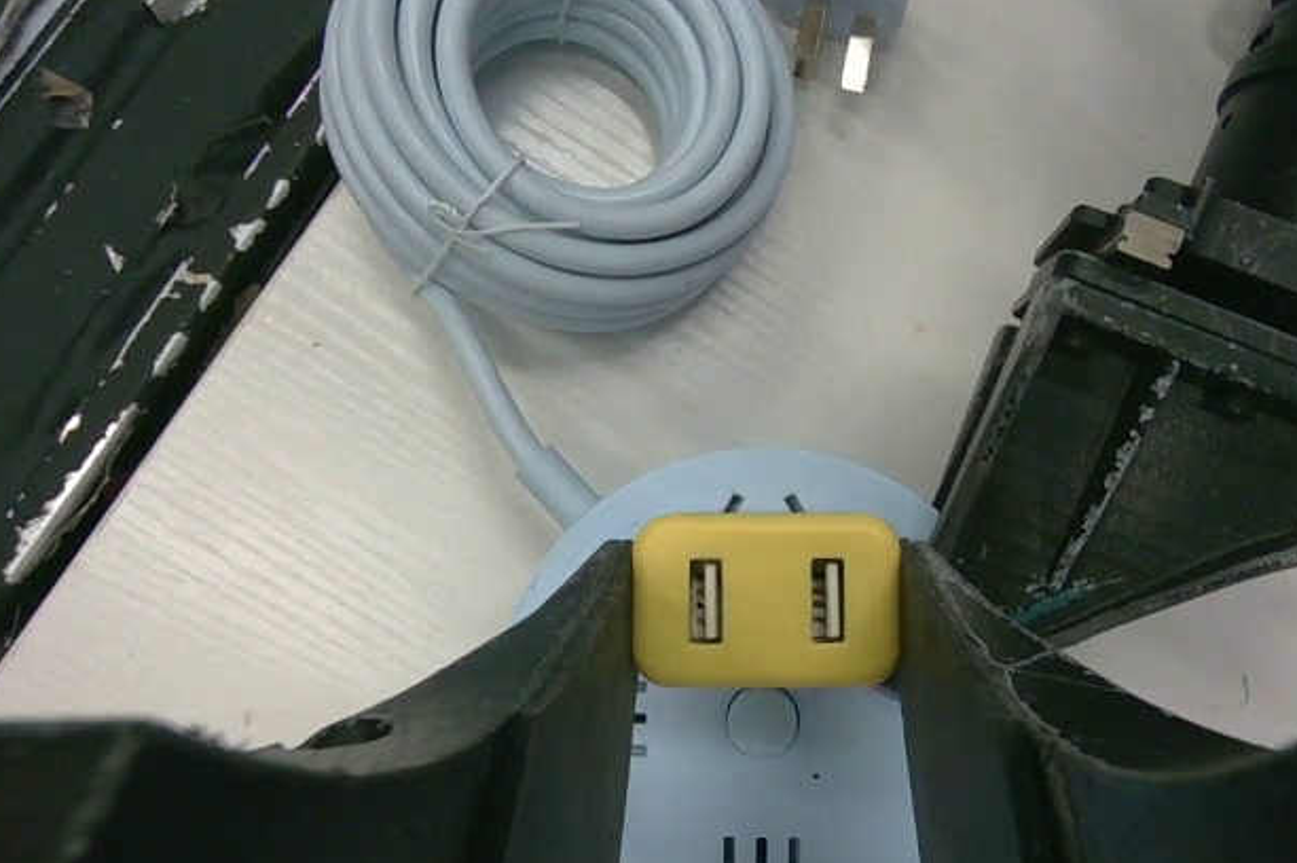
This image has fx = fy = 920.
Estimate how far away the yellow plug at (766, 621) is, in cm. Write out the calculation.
Physical size ≈ 2.6 cm
Edge pixels: (766, 515), (766, 688)
Apparent size = 688 - 515 = 173 px
Depth = focal length × physical size / apparent size = 920 × 2.6 / 173 = 13.8 cm
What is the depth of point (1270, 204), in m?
0.16
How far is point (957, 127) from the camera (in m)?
0.27
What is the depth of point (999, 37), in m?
0.28
